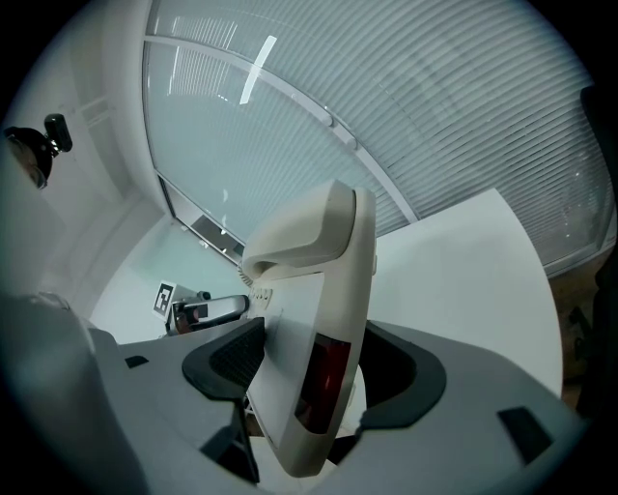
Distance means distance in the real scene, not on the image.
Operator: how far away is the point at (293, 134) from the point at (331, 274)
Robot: 52.8 centimetres
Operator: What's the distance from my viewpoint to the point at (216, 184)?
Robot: 72.7 centimetres
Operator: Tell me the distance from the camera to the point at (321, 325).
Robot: 7.2 centimetres
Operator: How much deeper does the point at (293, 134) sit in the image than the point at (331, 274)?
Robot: 34.4 centimetres
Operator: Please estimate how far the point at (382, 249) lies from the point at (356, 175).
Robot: 27.2 centimetres
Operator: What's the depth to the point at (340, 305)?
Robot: 6.9 centimetres
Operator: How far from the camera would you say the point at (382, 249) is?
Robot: 47.7 centimetres
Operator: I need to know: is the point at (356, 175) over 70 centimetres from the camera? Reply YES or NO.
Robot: NO
